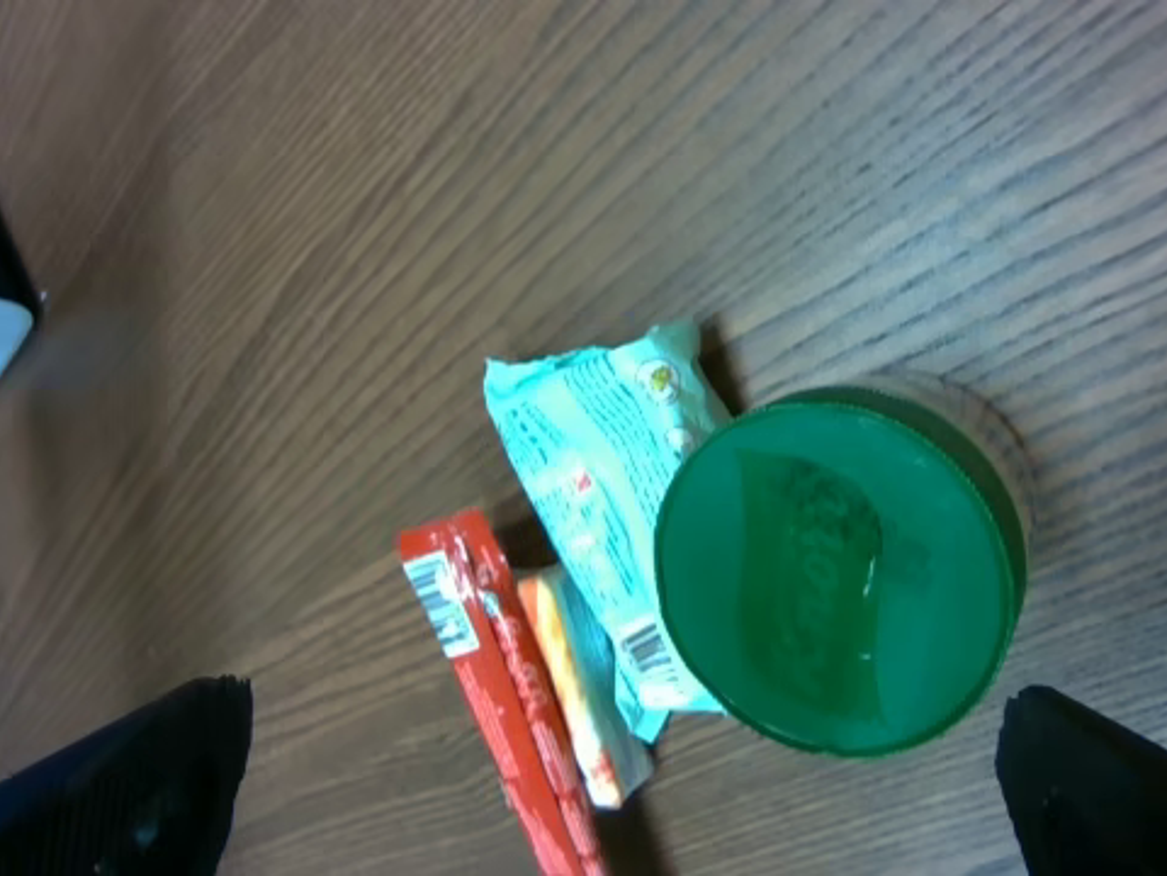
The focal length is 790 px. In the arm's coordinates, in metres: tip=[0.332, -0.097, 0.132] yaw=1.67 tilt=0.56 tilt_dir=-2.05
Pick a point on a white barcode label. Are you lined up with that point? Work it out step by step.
White barcode label: at (426, 570)
Where the gripper would land: (771, 589)
Gap right in the picture ≈ -0.126 m
Gap up in the picture ≈ -0.028 m (measured in the arm's xy plane; from this camera angle, the point appears above the landing spot)
Picture right, in the arm's axes = (cos(yaw), sin(yaw)) = (cos(1.67), sin(1.67)) = (-0.099, 0.995)
Picture up, in the arm's axes = (-sin(yaw), cos(yaw)) = (-0.995, -0.099)
Move = gap right * picture right + gap up * picture up = -0.126 * (-0.099, 0.995) + (-0.028) * (-0.995, -0.099) = (0.040, -0.123) m
Goal = tip + move = (0.332, -0.097) + (0.040, -0.123) = (0.372, -0.220) m
Length of the move = sqrt(0.040^2 + (-0.123)^2) = 0.129 m
Lined up (within 0.02 m)? 0.129 >= 0.02, so no
